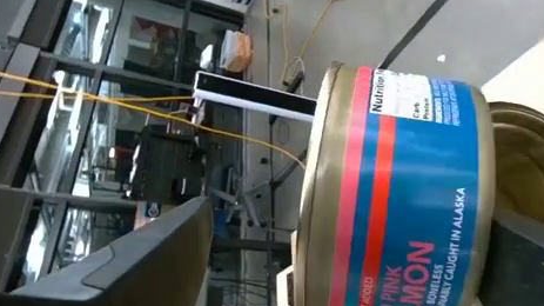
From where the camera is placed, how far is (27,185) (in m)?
3.32

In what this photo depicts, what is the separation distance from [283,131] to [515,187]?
3262 mm

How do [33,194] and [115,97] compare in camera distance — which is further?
[115,97]

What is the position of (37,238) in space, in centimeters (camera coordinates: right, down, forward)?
(-187.6, 68.2, 319.3)

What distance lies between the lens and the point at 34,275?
309.2 centimetres

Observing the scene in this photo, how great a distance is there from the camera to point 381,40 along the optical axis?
2.16 m

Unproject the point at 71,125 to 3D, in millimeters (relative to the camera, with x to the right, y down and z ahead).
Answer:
(-1836, -256, 3622)

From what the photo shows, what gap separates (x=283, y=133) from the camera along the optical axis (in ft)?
11.02

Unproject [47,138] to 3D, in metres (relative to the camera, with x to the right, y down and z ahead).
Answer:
(-1.979, -0.132, 3.509)

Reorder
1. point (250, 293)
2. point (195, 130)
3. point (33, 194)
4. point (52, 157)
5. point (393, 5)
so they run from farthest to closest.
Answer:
point (52, 157) > point (33, 194) > point (250, 293) > point (195, 130) > point (393, 5)

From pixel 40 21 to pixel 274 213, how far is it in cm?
291.5

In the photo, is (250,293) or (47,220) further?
(47,220)

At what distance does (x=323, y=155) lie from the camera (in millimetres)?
85

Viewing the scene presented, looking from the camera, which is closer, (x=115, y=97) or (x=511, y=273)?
(x=511, y=273)

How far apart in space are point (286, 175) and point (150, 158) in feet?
3.96

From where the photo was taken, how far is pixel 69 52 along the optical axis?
3849 mm

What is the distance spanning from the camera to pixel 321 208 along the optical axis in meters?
0.09

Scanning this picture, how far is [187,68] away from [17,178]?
1931 mm

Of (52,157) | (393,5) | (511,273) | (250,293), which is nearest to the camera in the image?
(511,273)

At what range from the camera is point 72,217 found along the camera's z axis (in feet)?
11.08

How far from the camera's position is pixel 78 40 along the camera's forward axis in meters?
3.93

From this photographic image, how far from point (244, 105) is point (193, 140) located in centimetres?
39.7

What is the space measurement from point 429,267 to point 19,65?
4.24m
